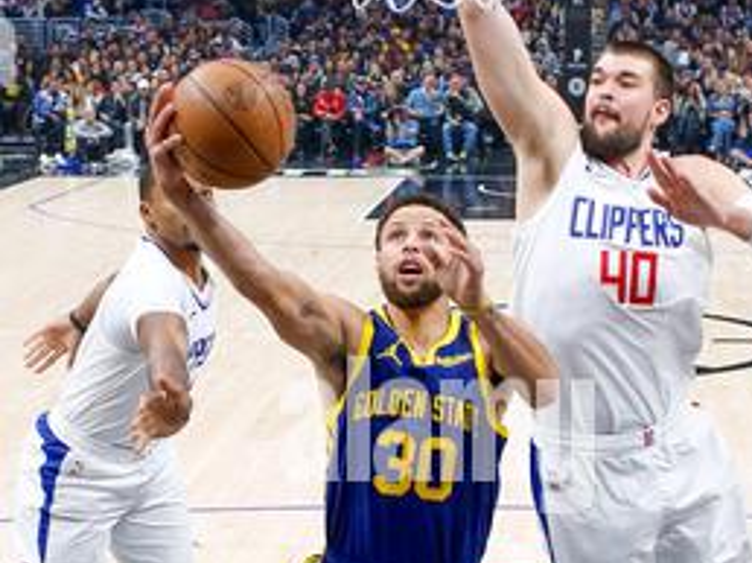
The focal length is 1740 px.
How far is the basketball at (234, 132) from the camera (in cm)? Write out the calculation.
Opposite edges: (232, 57), (232, 190)
Physical span ≈ 27.7 cm
Span in the image = 190 - 57 = 133 px
Depth = focal length × physical span / span in the image = 1740 × 27.7 / 133 = 362.4 cm
